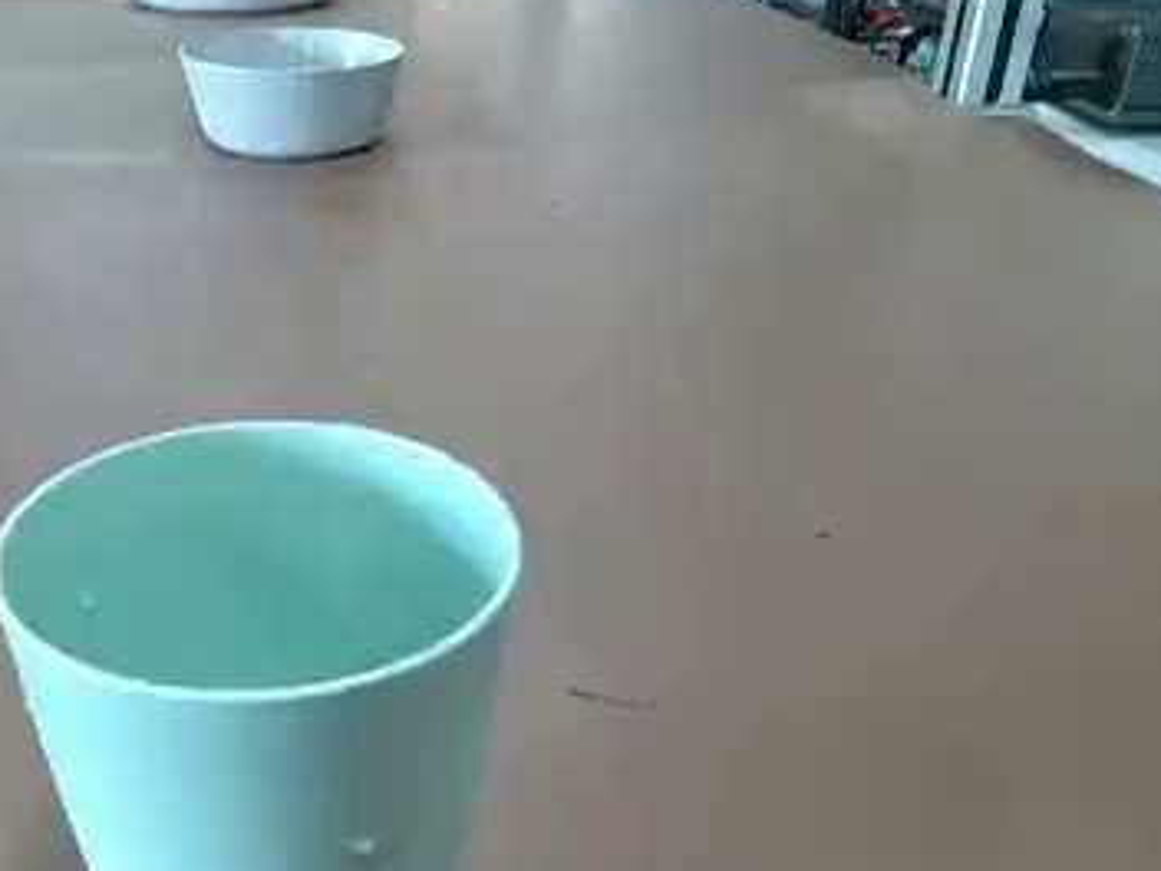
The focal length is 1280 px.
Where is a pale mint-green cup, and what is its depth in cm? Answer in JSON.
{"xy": [249, 615], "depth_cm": 22.9}
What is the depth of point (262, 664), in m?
0.23
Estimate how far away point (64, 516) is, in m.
0.20
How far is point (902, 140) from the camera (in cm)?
70.8
